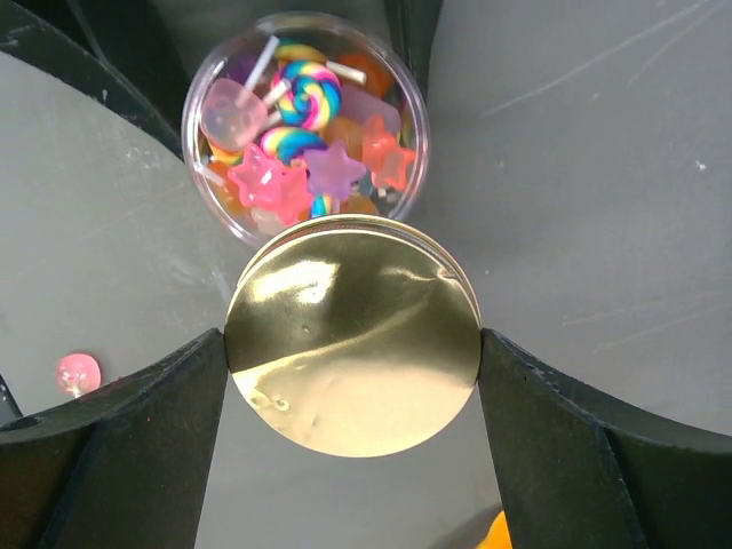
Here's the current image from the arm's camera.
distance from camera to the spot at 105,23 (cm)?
The spot at 105,23 sits about 13.9 cm away.

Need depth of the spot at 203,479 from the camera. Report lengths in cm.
I'd say 12.0 cm.

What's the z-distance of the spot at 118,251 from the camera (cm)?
That's 21.3 cm.

